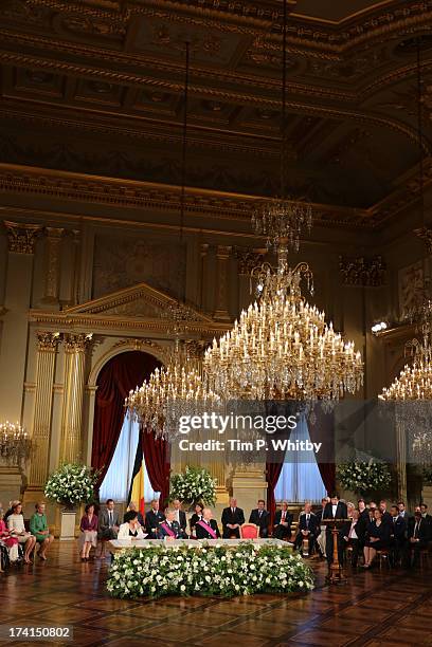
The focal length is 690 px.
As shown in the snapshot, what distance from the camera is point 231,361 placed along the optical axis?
837 cm

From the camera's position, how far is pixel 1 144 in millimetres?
14711

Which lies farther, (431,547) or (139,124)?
(139,124)

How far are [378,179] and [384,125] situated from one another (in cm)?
278

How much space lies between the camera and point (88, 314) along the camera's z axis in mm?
14383

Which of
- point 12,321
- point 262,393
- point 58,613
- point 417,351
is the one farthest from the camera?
point 12,321

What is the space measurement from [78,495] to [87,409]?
195cm

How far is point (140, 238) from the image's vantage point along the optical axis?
15.2 metres

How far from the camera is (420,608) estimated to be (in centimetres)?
762

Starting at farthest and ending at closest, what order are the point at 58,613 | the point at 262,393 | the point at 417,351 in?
the point at 417,351 → the point at 262,393 → the point at 58,613

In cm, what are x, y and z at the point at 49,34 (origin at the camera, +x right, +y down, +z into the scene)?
(-258, -449, 1070)

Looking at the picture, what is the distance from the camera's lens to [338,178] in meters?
16.6

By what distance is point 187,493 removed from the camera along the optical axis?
1359 cm

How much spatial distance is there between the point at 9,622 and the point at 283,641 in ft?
8.37

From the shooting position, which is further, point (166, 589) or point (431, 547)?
point (431, 547)

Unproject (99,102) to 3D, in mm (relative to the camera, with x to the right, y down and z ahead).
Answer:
(-2381, -4514, 14055)

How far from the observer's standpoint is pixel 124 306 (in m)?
14.7

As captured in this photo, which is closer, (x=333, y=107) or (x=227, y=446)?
(x=333, y=107)

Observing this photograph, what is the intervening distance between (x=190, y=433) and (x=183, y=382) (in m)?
3.98

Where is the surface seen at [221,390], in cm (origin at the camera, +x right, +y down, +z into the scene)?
(8, 92, 946)

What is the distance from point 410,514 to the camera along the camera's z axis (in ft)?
46.4

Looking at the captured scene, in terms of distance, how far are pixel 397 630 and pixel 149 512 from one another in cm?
507

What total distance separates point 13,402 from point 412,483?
27.4ft
